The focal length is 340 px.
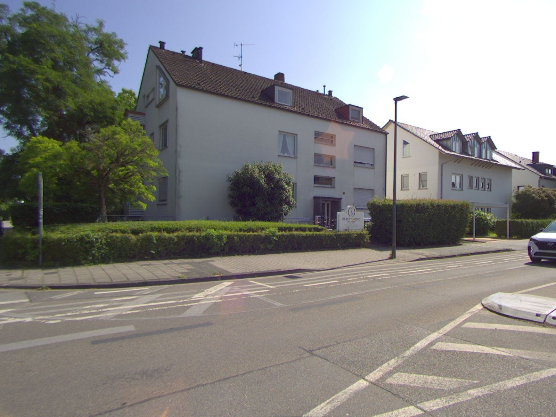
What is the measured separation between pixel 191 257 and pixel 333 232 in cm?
636

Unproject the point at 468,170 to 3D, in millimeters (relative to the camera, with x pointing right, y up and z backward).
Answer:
(18632, 3526, -32249)

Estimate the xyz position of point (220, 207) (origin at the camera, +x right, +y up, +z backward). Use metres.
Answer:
(-3.06, 0.05, -18.48)

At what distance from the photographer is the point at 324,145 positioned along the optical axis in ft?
73.3

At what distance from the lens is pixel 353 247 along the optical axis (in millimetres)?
15607

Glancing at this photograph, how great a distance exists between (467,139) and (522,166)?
1624 cm

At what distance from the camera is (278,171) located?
18144mm

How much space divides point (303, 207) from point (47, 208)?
12919 millimetres

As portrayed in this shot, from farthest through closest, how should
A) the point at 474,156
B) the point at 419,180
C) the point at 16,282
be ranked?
1. the point at 474,156
2. the point at 419,180
3. the point at 16,282

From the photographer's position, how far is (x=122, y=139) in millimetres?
12179

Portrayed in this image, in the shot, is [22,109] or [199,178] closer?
[199,178]

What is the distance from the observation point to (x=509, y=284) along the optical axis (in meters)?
7.92

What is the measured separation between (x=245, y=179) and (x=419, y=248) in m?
9.10

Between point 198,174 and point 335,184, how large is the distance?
946 cm

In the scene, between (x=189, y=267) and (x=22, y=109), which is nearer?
(x=189, y=267)

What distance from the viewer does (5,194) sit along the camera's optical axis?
20.4 metres

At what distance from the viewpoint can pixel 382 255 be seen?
13.9 m

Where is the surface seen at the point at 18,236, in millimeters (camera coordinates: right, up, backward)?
(-7309, -770, -10146)

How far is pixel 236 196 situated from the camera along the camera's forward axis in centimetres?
1801

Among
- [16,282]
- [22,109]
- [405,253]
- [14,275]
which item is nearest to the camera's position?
[16,282]

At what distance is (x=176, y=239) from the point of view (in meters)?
11.4

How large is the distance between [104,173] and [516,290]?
12.7 meters

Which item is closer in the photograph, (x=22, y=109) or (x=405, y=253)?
(x=405, y=253)
